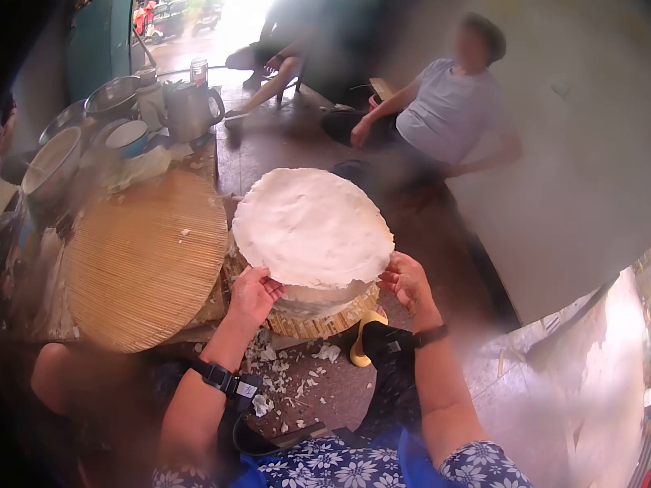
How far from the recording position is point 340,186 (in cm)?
63.2

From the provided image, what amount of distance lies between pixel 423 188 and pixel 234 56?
152.7cm

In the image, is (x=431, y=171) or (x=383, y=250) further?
(x=431, y=171)

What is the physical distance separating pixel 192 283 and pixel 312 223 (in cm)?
28.2

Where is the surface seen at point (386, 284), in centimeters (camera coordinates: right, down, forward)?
(12.8, 8.7, 50.9)

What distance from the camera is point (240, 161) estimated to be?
121.2 cm

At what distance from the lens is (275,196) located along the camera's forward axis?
1.848ft

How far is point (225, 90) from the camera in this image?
1594 mm

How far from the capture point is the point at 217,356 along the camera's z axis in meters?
0.32

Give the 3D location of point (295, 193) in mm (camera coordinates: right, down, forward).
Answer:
(-74, -121, 584)

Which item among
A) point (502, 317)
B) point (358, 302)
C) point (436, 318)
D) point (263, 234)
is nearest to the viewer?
point (436, 318)

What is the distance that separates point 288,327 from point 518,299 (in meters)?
1.13

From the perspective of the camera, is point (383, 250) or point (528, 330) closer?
point (383, 250)

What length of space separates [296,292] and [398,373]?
26.0cm

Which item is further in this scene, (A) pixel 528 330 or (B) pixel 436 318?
(A) pixel 528 330

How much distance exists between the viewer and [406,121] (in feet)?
2.87

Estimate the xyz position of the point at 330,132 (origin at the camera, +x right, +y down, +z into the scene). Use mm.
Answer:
(12, -507, 1052)

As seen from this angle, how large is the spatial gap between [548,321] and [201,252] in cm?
213.5

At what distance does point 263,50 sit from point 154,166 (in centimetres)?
154.8

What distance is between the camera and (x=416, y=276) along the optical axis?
0.44 meters

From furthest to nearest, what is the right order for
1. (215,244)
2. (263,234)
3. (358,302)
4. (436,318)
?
(358,302) → (263,234) → (215,244) → (436,318)

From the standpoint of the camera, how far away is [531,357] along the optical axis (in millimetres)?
951

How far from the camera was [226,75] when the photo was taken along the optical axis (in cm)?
171.1
